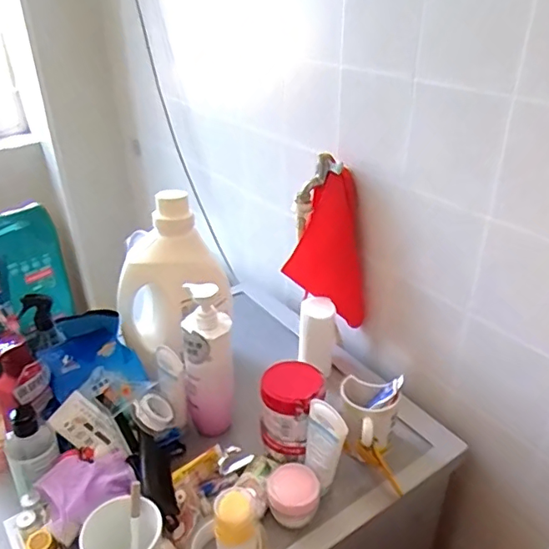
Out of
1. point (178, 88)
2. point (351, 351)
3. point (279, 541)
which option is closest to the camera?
point (279, 541)

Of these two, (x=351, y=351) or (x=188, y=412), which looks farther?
(x=351, y=351)

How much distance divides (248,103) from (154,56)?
0.989ft

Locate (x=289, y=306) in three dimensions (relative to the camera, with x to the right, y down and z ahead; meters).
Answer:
(0.033, 0.069, 1.112)

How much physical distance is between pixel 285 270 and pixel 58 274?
36.8 cm

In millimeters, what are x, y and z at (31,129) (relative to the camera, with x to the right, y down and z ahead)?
(-868, -517, 1849)

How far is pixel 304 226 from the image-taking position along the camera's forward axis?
86.9cm

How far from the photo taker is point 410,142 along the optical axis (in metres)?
0.745

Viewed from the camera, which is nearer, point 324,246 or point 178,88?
point 324,246

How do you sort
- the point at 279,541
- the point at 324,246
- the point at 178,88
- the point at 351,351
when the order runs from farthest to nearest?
1. the point at 178,88
2. the point at 351,351
3. the point at 324,246
4. the point at 279,541

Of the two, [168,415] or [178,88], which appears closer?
[168,415]

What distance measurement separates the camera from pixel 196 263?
811 millimetres

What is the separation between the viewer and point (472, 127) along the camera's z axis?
25.41 inches

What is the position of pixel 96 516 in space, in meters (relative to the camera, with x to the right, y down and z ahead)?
(-0.192, 0.261, 0.559)

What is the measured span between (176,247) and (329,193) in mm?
257

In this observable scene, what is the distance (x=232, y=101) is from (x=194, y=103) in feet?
0.320

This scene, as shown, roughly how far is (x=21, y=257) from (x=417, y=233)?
601 mm

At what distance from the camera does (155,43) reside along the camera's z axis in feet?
4.433

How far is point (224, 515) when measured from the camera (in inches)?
22.33

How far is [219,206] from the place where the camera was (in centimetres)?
123.6

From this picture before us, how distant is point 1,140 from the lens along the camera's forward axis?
1.672m

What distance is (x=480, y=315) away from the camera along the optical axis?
2.370ft

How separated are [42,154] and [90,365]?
1.234 meters
